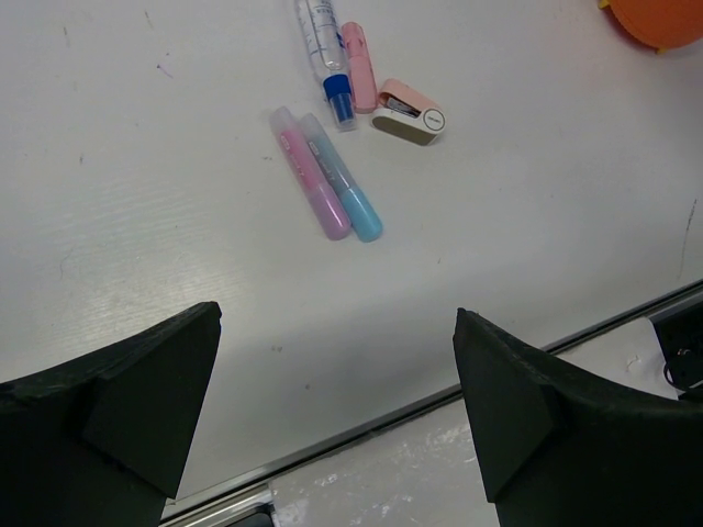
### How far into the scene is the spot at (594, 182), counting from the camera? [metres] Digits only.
0.449

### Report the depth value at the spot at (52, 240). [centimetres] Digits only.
31.7

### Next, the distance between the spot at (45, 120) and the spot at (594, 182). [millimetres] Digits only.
504

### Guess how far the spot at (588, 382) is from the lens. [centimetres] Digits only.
8.2

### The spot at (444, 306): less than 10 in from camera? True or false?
False

